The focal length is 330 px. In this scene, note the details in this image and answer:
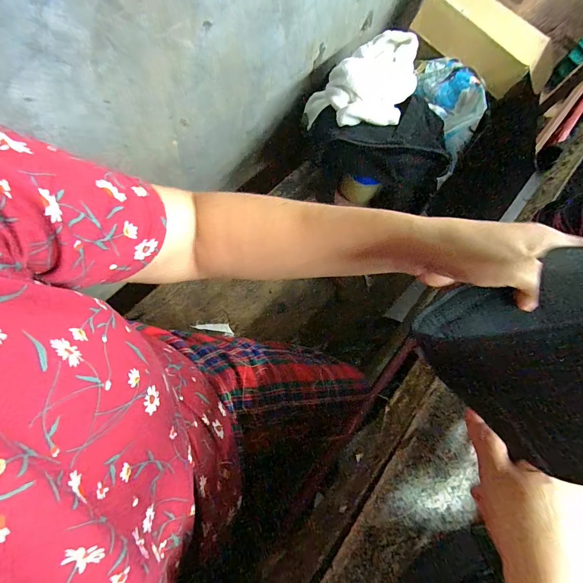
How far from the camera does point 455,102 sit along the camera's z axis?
28.26 inches

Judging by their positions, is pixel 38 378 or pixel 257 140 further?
pixel 257 140

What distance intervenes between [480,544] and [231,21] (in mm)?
653

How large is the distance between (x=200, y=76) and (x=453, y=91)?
0.557 m

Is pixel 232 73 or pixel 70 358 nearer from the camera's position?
pixel 70 358

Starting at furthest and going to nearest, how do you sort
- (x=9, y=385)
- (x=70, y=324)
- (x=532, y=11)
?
(x=532, y=11)
(x=70, y=324)
(x=9, y=385)

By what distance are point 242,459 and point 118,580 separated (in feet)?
0.765

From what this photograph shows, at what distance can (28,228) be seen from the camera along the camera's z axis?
16.6 cm

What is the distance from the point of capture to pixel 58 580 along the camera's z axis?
0.170m

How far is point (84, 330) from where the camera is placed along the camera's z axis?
21.2cm

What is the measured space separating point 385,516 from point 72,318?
0.294m

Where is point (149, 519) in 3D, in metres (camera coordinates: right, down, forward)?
(-0.107, 0.172, 0.245)

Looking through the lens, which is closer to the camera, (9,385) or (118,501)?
(9,385)

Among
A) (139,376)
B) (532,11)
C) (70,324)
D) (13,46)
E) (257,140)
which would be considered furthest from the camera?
(532,11)

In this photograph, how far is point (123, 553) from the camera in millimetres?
197

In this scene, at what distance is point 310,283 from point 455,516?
41.7 cm

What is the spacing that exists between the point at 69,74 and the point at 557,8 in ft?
4.115

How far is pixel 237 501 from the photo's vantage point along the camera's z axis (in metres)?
0.395

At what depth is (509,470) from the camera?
0.706 feet

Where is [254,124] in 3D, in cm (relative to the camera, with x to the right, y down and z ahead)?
(-7.3, -33.0, 64.4)

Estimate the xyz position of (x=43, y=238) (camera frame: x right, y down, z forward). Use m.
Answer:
(-0.133, -0.028, 0.175)

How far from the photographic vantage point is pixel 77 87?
347 mm

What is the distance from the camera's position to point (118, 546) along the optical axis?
7.70 inches
